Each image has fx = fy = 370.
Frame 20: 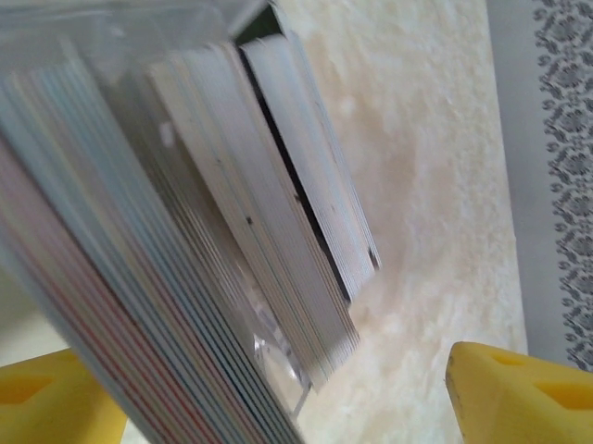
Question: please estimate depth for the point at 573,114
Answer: 492 millimeters.

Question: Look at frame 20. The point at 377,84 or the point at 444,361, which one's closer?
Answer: The point at 377,84.

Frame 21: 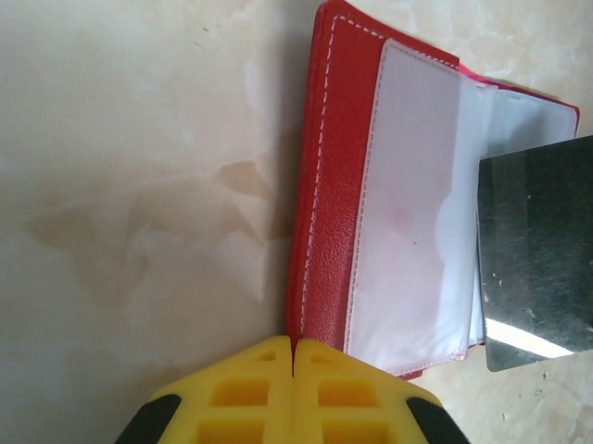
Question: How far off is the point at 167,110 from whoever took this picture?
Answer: 72 millimeters.

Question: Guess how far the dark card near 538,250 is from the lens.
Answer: 124 millimeters.

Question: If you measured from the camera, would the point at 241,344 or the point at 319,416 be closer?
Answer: The point at 319,416.

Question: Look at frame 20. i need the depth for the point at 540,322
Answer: 582 millimeters.

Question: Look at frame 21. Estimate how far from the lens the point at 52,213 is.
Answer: 63 millimeters.

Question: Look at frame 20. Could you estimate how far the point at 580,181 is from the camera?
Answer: 504 millimeters.

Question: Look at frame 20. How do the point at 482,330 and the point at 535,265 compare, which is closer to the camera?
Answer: The point at 482,330.

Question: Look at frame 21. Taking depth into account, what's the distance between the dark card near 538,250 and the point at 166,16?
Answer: 131 millimeters.

